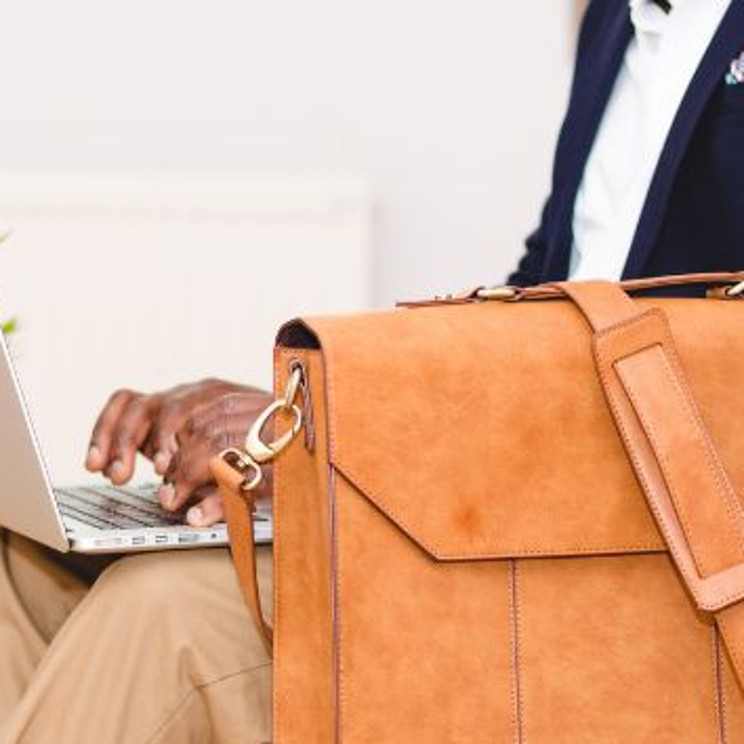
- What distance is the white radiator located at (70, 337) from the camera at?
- 303.1 centimeters
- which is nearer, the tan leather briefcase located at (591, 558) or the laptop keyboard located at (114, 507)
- the tan leather briefcase
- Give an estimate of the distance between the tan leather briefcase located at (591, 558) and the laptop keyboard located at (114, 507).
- 42.7 centimeters
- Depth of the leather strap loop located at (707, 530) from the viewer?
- 157.6 centimeters
